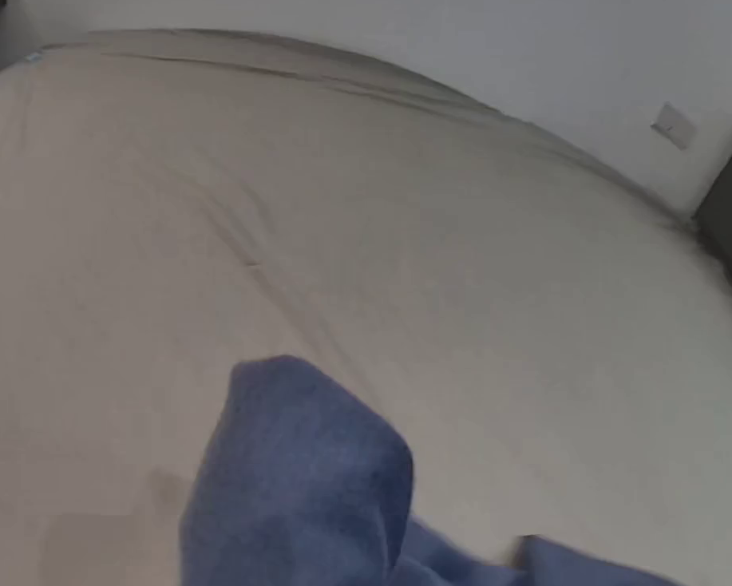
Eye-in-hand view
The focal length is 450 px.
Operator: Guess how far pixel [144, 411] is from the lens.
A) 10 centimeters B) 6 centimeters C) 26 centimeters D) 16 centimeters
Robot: C
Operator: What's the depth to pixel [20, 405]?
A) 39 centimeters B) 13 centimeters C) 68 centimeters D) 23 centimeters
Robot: D
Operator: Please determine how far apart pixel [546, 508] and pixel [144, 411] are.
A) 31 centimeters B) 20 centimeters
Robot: A
